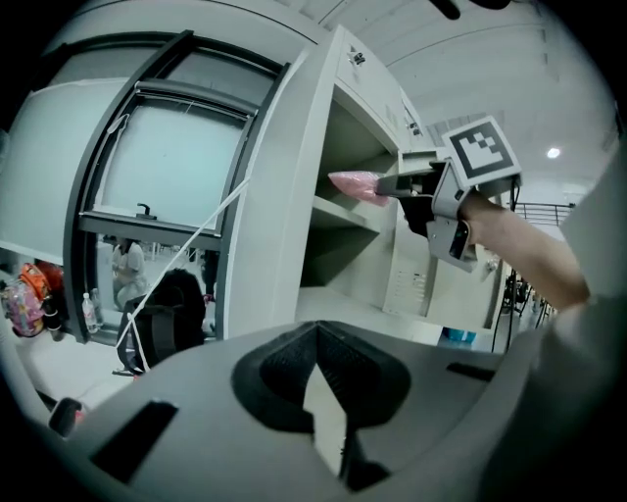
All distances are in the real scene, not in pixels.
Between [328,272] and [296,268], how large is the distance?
0.361 m

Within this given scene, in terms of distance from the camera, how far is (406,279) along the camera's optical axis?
304 millimetres

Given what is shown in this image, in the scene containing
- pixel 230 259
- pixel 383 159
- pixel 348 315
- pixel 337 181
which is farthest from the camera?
pixel 230 259

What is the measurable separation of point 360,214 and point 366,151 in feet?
0.624

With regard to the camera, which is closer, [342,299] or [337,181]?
[337,181]

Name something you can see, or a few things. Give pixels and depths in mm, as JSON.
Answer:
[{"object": "packet", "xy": [355, 182], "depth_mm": 236}]

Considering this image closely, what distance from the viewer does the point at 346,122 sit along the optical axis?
26.9 centimetres

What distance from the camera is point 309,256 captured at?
618mm

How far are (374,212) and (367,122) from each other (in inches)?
9.09

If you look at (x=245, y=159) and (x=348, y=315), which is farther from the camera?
(x=245, y=159)

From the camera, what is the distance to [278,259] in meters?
0.152

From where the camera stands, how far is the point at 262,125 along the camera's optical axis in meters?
0.717

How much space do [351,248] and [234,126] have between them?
0.996m

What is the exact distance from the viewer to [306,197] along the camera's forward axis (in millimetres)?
165

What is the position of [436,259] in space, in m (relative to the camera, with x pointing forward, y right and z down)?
(0.264, 0.260, 0.022)

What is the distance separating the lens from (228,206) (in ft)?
2.261

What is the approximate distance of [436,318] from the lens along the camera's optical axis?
24.4 centimetres

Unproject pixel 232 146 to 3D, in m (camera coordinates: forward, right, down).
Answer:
(0.704, -0.489, -0.608)
